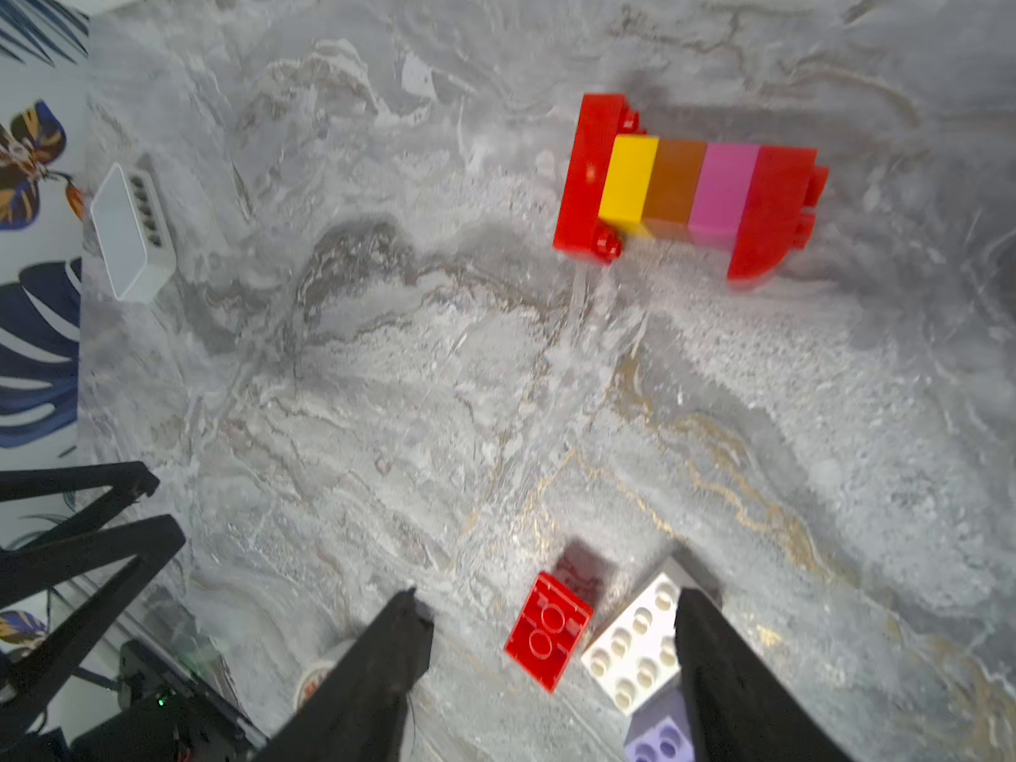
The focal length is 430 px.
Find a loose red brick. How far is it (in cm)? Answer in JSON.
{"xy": [547, 631], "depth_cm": 21.8}
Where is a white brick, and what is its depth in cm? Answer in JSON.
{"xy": [632, 645], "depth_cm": 20.1}
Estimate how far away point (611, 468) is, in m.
0.222
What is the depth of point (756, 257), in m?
0.162
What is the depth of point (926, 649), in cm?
17.0
